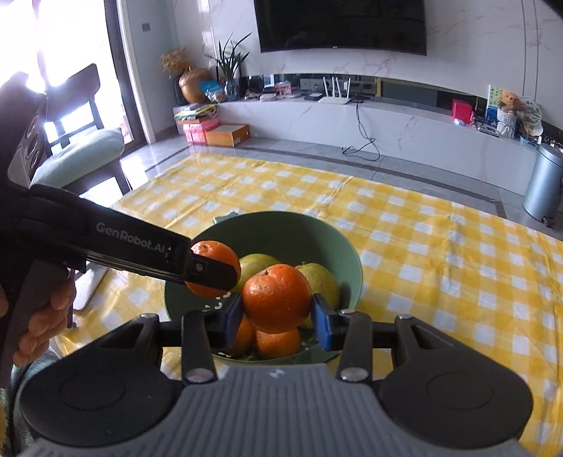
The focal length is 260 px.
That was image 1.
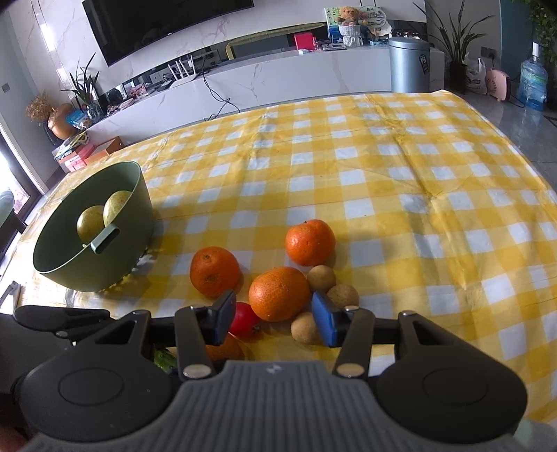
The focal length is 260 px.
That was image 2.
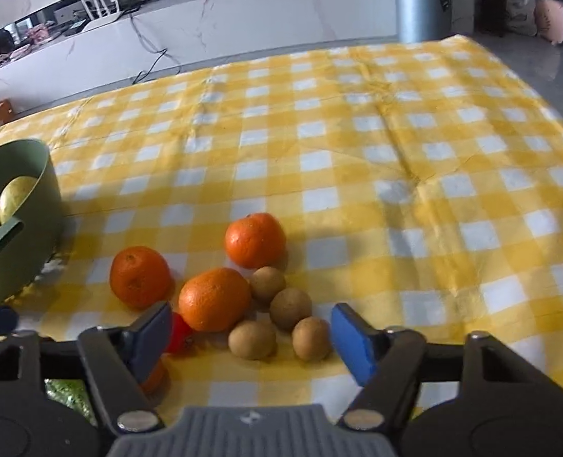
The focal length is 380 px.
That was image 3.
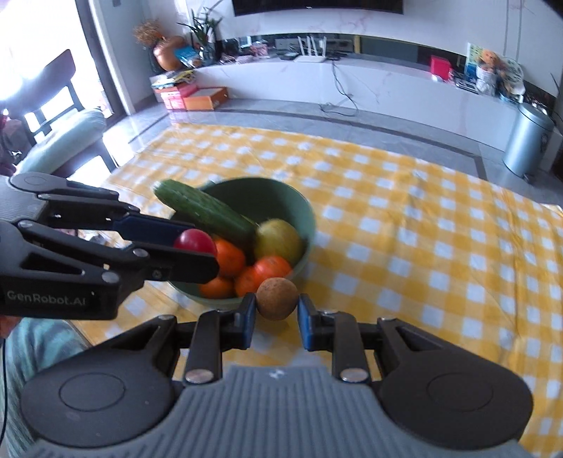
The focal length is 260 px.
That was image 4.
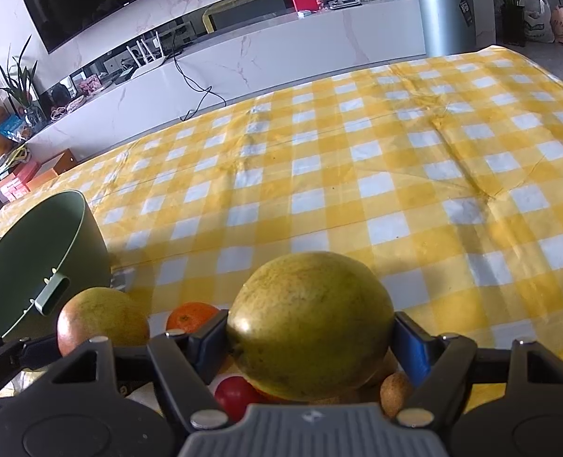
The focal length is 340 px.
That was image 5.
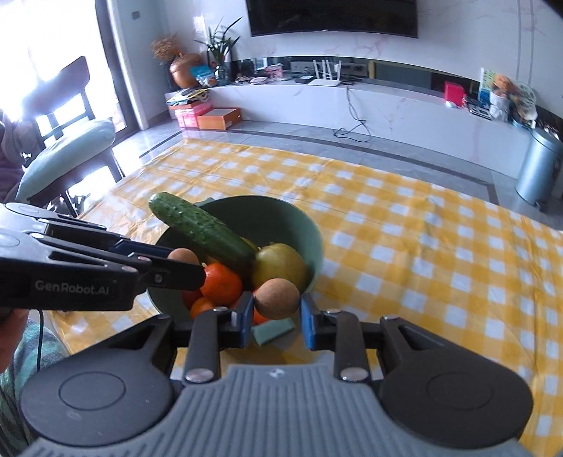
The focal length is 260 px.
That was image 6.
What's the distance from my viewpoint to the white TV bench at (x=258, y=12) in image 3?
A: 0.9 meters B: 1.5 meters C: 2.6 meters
B: 1.5 meters
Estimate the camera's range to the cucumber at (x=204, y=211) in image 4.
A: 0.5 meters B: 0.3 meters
B: 0.3 meters
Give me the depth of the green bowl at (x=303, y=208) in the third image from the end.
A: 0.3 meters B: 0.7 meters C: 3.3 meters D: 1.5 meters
A: 0.3 meters
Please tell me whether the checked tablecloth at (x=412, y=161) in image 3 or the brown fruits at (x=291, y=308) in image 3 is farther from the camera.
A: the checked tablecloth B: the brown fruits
A: the checked tablecloth
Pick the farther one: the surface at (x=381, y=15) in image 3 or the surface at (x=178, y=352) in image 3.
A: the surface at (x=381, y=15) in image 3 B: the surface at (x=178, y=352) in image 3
A: the surface at (x=381, y=15) in image 3
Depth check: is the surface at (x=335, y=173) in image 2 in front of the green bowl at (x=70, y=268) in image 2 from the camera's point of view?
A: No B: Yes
A: No
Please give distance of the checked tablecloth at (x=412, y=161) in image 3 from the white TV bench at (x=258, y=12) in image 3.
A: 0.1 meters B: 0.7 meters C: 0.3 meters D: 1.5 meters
D: 1.5 meters
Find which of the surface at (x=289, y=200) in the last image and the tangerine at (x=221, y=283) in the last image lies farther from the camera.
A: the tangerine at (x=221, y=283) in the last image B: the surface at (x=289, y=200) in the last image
B: the surface at (x=289, y=200) in the last image
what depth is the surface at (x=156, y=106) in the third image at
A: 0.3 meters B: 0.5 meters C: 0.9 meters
B: 0.5 meters
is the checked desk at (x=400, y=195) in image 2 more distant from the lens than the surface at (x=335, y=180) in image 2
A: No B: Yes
A: No
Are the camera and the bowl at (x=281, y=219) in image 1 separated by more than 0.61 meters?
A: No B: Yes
A: No
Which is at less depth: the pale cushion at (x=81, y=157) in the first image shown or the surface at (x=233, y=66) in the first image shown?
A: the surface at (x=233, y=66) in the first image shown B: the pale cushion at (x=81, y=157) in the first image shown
B: the pale cushion at (x=81, y=157) in the first image shown
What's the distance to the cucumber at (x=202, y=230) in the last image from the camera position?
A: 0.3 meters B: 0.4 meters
A: 0.3 meters
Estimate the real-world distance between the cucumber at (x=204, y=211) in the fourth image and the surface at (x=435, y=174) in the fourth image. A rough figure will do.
0.4 meters
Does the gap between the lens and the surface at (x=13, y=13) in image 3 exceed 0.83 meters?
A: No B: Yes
B: Yes
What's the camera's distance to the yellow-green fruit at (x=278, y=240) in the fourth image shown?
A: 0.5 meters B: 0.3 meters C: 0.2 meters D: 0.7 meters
B: 0.3 meters
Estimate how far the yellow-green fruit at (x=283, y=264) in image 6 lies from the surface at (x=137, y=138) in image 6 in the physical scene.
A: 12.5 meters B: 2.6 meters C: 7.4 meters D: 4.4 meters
B: 2.6 meters
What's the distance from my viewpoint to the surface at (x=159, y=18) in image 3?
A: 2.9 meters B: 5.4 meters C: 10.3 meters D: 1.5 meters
D: 1.5 meters
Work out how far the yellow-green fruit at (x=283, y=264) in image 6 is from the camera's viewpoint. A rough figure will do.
0.3 meters
